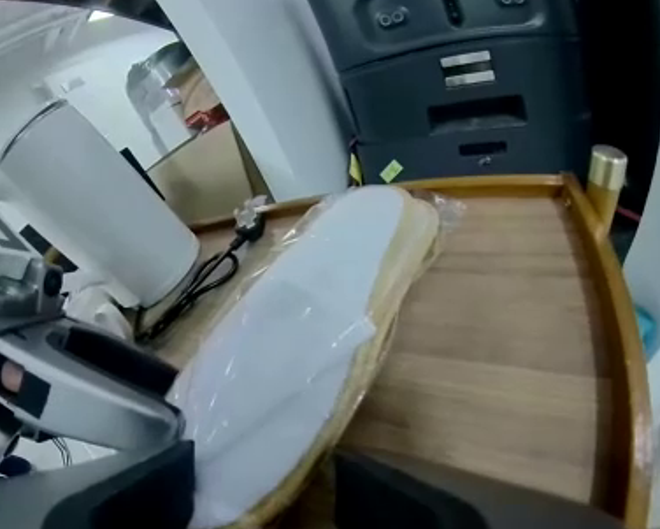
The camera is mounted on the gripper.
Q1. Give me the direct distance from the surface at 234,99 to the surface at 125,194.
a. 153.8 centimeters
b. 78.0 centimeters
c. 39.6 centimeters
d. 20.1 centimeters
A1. c

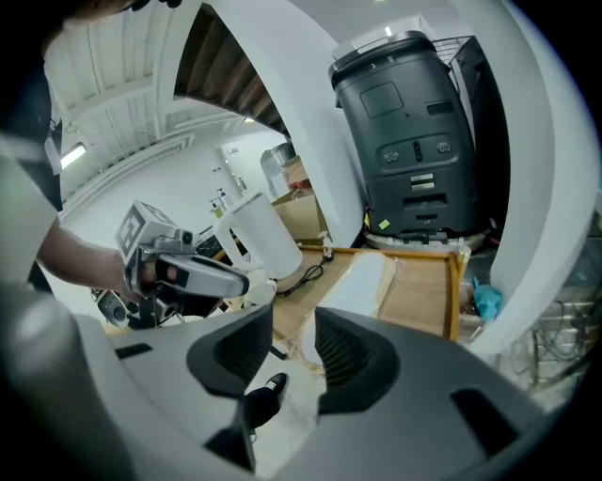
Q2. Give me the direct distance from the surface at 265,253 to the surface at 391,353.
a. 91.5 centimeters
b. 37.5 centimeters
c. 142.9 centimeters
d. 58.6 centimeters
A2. b

